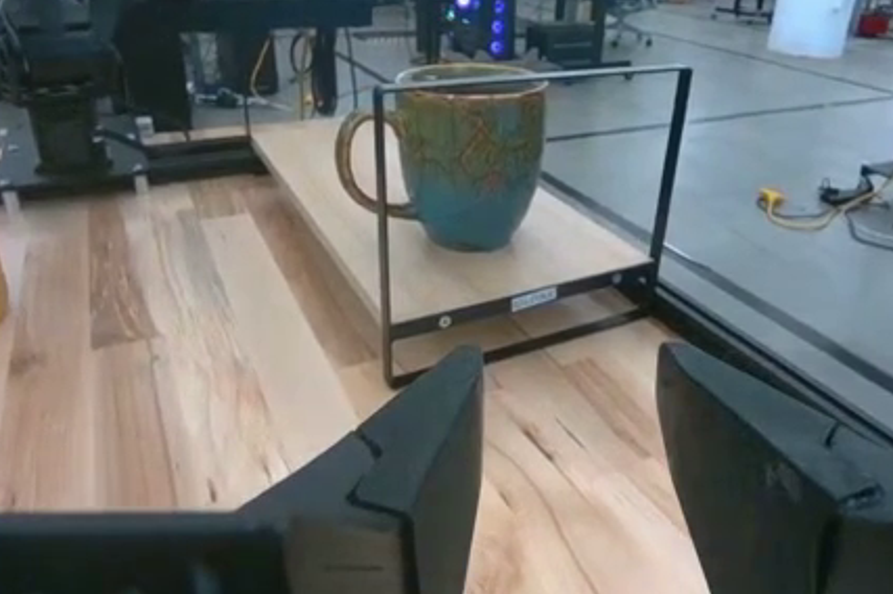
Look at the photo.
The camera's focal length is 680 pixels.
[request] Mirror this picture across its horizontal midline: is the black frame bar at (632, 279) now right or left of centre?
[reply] Right
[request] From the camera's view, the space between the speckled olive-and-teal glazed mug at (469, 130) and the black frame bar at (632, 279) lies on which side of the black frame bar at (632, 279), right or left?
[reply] Left
